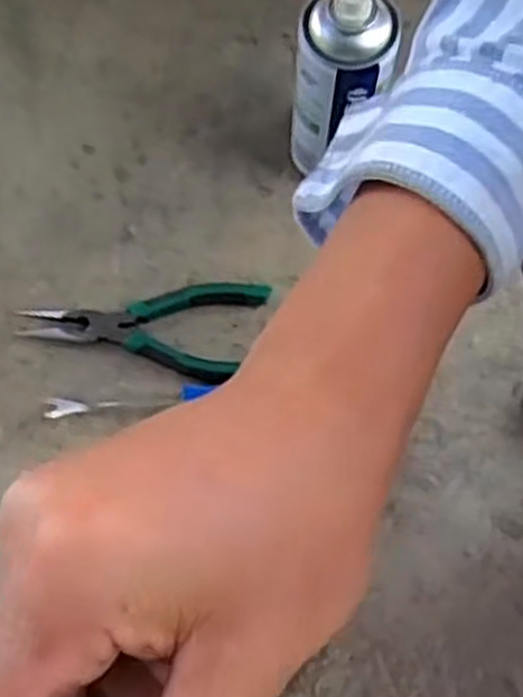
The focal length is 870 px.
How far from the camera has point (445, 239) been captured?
22.7cm

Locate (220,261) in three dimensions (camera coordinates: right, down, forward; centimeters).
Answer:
(-3.4, -6.9, 70.1)

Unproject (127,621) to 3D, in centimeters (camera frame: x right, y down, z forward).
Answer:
(-2.7, 5.5, 17.2)

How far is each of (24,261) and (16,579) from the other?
1.814 feet

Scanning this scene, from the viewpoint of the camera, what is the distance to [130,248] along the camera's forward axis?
704mm

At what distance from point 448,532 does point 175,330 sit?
0.254 metres

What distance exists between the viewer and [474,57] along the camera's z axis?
0.810 ft

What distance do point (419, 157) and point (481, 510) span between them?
17.99 inches

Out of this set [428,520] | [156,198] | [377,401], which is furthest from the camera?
[156,198]

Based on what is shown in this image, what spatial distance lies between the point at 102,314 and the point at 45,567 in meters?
0.516

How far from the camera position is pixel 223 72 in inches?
29.42

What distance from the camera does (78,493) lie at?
0.605ft

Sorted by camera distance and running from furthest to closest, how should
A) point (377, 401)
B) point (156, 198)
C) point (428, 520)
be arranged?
point (156, 198)
point (428, 520)
point (377, 401)

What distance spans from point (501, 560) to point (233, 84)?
43.8 centimetres

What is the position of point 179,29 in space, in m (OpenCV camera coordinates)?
(-0.070, -0.269, 0.750)

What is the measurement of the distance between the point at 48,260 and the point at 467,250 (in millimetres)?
522

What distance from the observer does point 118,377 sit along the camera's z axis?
2.188ft

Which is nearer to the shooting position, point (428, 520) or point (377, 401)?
point (377, 401)

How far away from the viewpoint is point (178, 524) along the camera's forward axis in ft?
0.588

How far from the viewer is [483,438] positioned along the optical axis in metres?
0.649

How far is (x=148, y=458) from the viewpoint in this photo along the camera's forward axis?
0.194m

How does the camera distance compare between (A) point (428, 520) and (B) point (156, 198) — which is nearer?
(A) point (428, 520)
